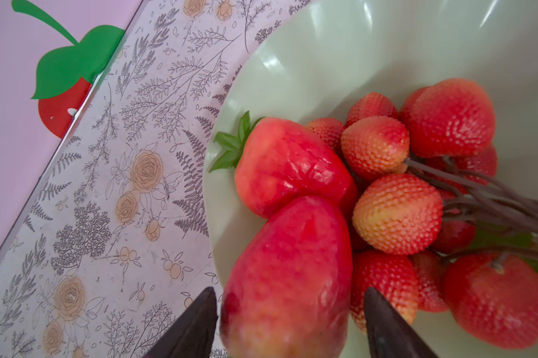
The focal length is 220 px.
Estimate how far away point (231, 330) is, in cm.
8.3
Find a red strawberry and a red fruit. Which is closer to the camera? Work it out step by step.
Red strawberry: pixel (452, 116), depth ≈ 10.5 cm
Red fruit: pixel (286, 296), depth ≈ 8.1 cm
Depths: 8.1 < 10.5
Closer to the camera: red fruit
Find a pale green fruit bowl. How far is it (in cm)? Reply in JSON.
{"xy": [400, 31], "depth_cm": 13.3}
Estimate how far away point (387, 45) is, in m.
0.138
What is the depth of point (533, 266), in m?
0.098
